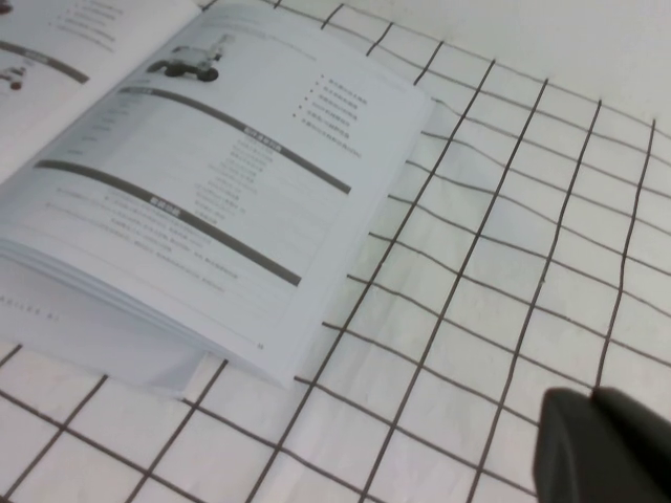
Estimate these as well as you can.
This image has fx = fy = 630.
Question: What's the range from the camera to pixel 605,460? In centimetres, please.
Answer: Approximately 9.0 cm.

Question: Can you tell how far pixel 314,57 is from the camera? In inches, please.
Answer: Roughly 19.4 in from the viewpoint.

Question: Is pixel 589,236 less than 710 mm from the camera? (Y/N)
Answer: Y.

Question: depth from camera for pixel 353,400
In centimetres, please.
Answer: Maybe 34.0 cm.

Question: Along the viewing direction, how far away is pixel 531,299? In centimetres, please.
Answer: Its depth is about 39.9 cm.

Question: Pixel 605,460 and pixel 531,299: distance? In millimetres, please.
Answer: 321 mm or so.

